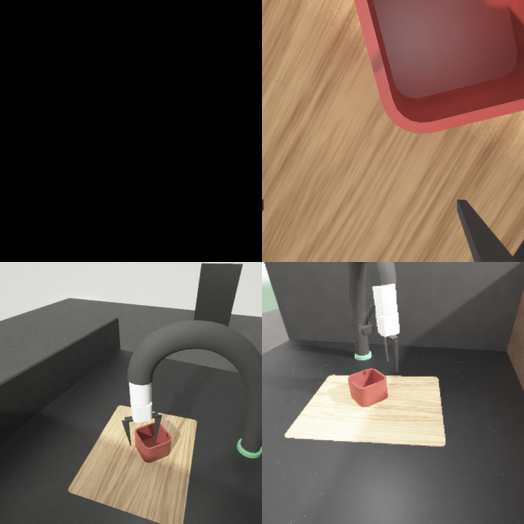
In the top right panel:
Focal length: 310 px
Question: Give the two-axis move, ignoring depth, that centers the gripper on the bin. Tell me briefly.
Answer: 7.0 centimeters right and 9.9 centimeters up, roughly.

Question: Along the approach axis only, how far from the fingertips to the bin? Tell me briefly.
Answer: 13.0 centimeters forward.

